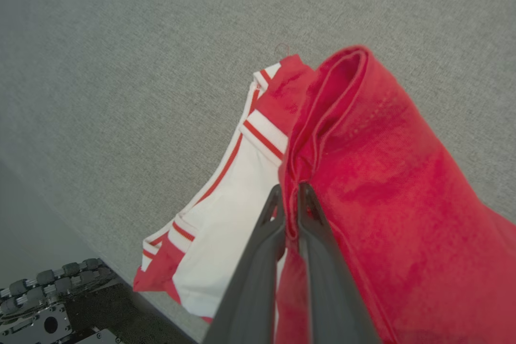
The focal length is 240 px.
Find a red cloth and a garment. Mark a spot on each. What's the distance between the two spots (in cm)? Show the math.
Red cloth: at (464, 282), depth: about 12.7 cm
Garment: at (192, 251), depth: about 14.2 cm
Offset in the image plane: about 15.6 cm
Depth offset = 14.2 - 12.7 = 1.5 cm
Distance = sqrt(offset in the image plane^2 + depth offset^2) = sqrt(15.6^2 + 1.5^2) = 15.7 cm
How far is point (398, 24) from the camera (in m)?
0.17
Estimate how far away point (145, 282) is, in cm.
15.5
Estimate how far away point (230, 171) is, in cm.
15.3
